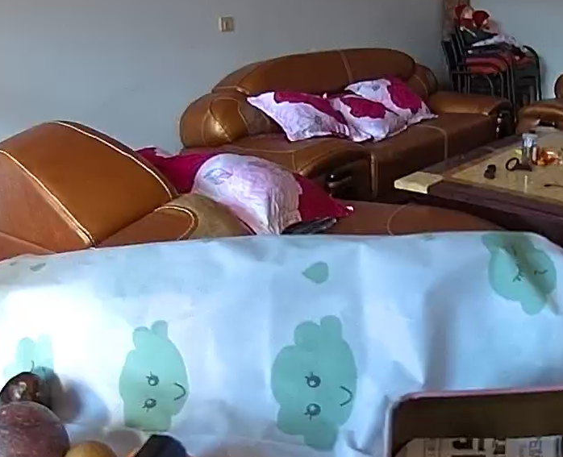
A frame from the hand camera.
Query: how far away is the dark purple fruit at (22,448) from the surface at (377,93)
1: 4.8 metres
2: 2.9 metres
Result: 2
Query: Camera-to-surface at (237,288) range?
1: 0.3 metres
2: 0.5 metres
3: 2.2 metres
4: 1.1 metres
Result: 1
Query: distance from camera to the dark purple fruit at (22,448)?
1: 0.1 metres
2: 0.2 metres
Result: 2
Query: Which is nearer to us in this shot, the surface at (383,192) or the surface at (104,289)?
1: the surface at (104,289)
2: the surface at (383,192)
Result: 1
Query: i need the depth for the surface at (456,89)
1: 0.9 metres
2: 3.9 metres
3: 0.5 metres
4: 1.9 metres
Result: 2
Query: From the camera, how far is the surface at (436,133)?
1: 5.0 metres
2: 17.7 metres
3: 9.4 metres
4: 2.7 metres
Result: 4
Query: Now determine: the surface at (25,185) or the surface at (377,93), which is farther from the camera?
1: the surface at (25,185)
2: the surface at (377,93)
Result: 2
